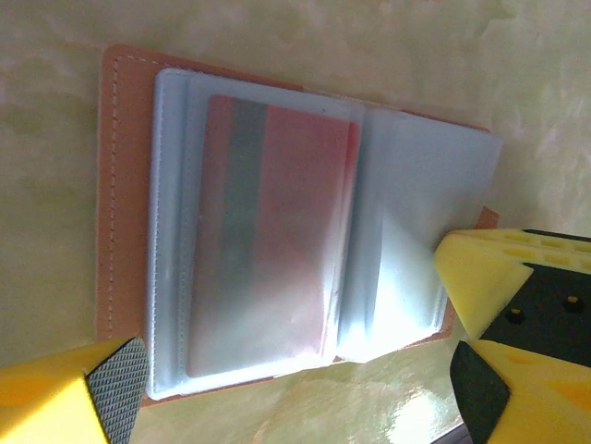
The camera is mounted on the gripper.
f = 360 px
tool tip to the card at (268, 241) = 3 cm.
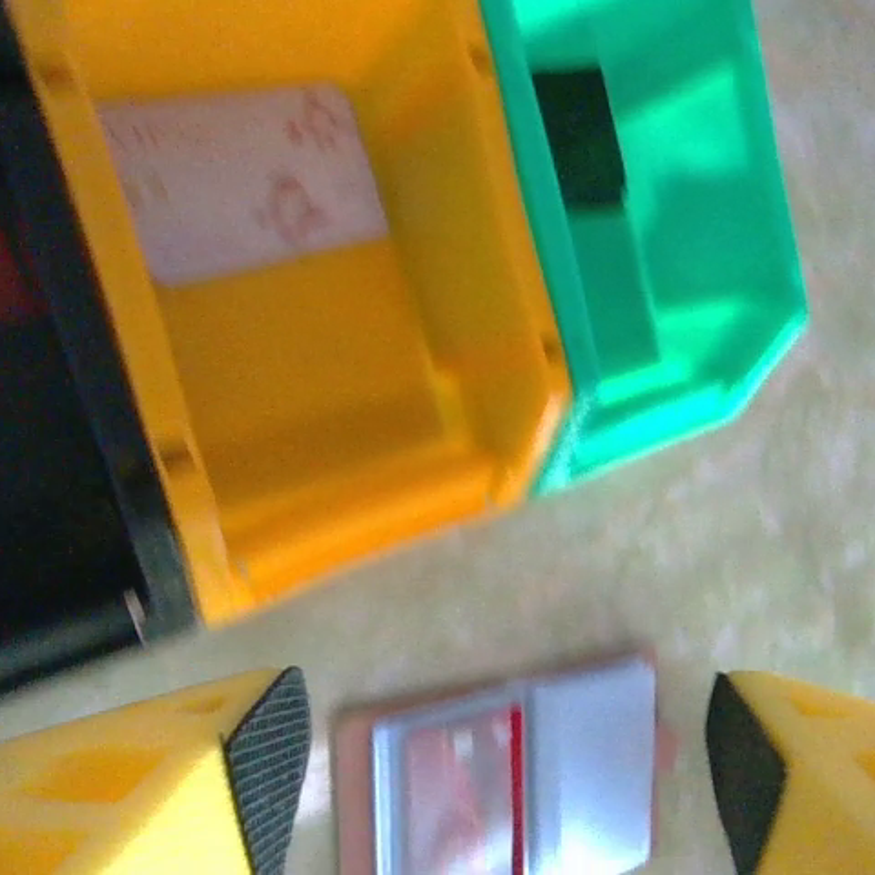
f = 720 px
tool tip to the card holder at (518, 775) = 24 cm.
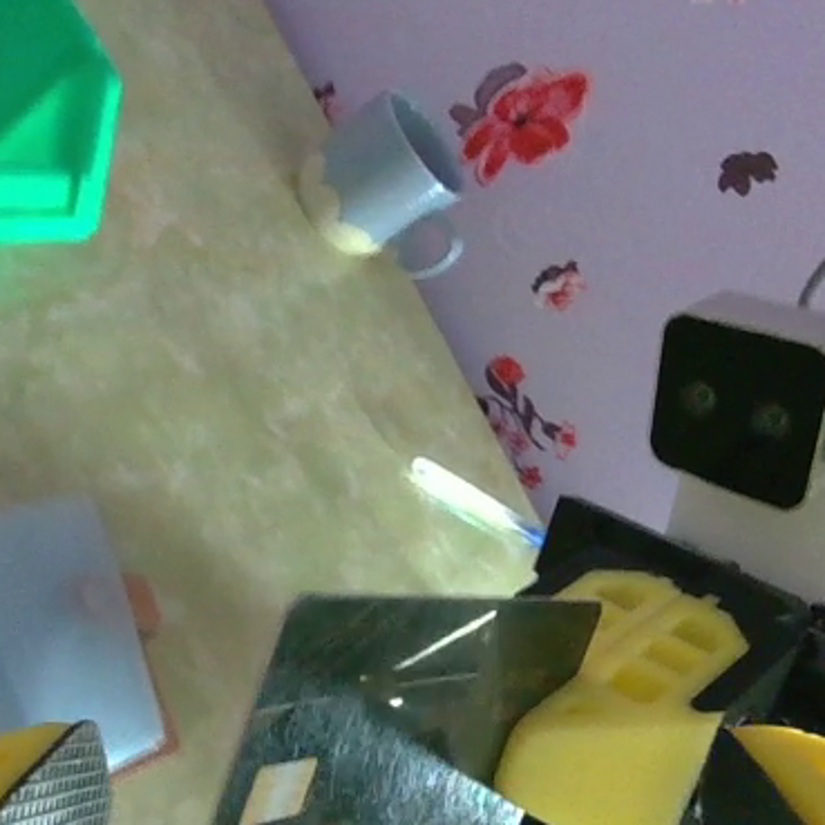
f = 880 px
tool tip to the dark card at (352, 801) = 4 cm.
